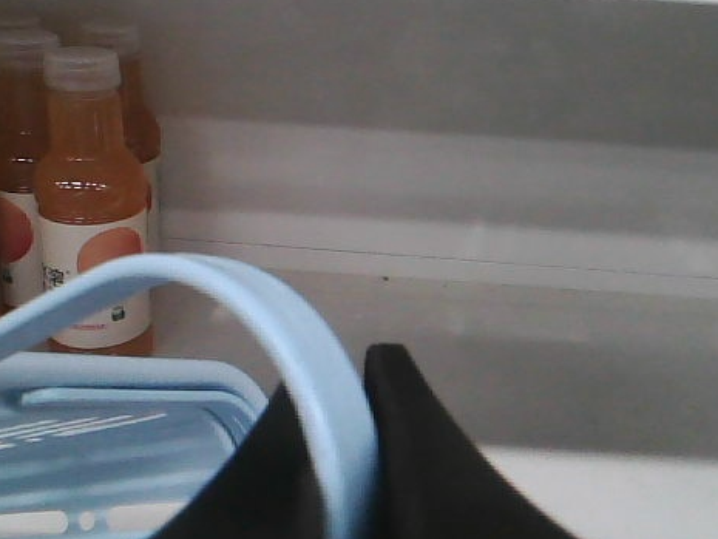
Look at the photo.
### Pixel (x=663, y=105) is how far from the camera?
57.0 cm

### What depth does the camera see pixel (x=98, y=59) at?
41.5 cm

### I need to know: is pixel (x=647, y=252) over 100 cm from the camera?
no

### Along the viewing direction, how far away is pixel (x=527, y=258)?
63.8 cm

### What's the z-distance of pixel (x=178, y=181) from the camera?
61.7 cm

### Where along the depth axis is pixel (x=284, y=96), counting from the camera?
57.7 cm

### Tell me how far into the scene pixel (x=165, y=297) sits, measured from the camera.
58.1 cm

